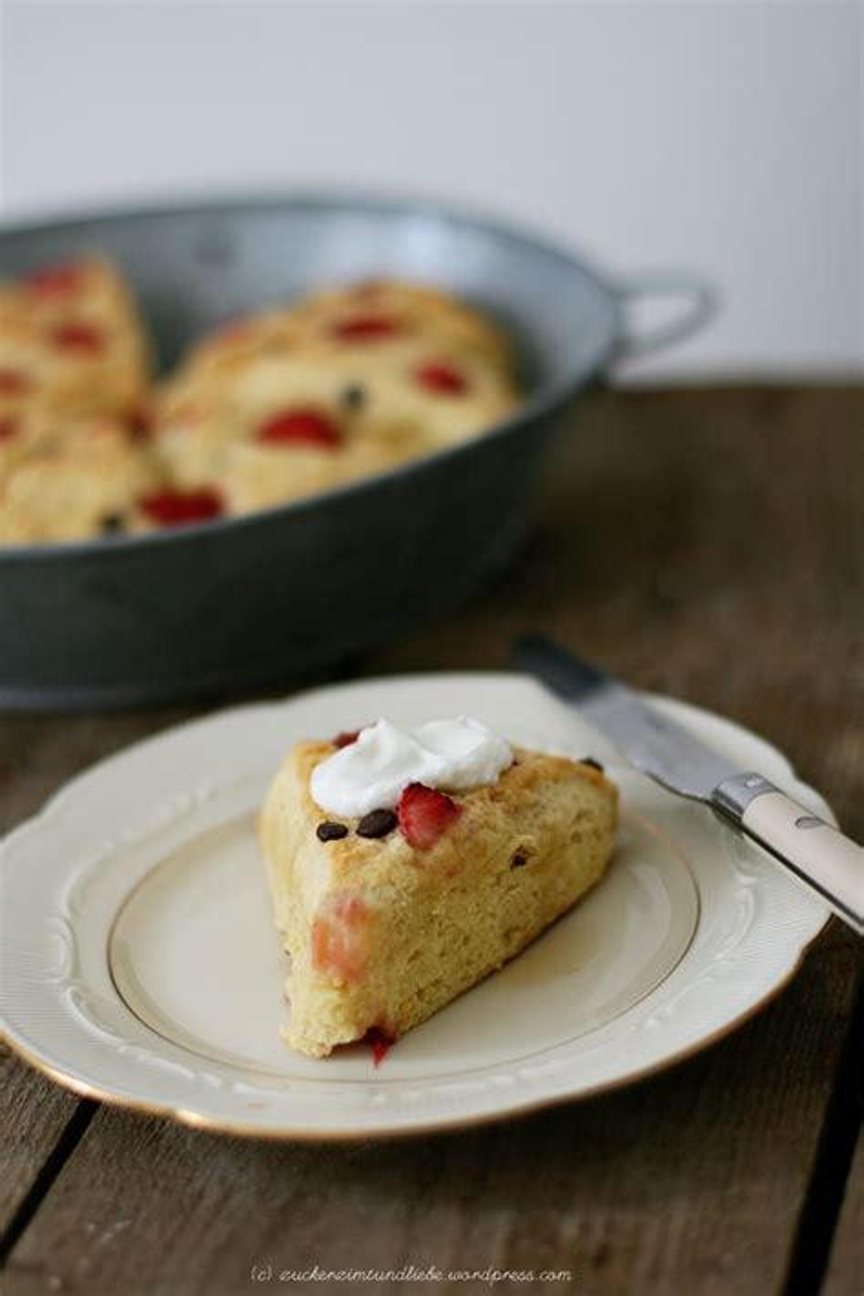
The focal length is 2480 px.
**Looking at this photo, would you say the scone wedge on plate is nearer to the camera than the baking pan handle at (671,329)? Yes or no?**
Yes.

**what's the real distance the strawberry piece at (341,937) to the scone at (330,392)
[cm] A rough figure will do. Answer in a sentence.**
The Euclidean distance from the strawberry piece at (341,937) to the scone at (330,392) measures 36 cm.

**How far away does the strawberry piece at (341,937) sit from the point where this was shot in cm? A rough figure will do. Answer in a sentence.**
From the viewpoint of this photo, the strawberry piece at (341,937) is 53 cm away.

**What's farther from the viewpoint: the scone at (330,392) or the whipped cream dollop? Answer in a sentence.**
Given the scone at (330,392) and the whipped cream dollop, the farther one from the lens is the scone.

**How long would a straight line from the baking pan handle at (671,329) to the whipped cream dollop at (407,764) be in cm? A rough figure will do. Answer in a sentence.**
The estimated distance from the whipped cream dollop at (407,764) to the baking pan handle at (671,329) is 32 cm.

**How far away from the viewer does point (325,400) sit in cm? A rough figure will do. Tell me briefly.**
Looking through the camera, point (325,400) is about 85 cm away.

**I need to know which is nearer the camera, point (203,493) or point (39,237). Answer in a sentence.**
In this photo, of point (203,493) and point (39,237), the one closer to the camera is point (203,493).

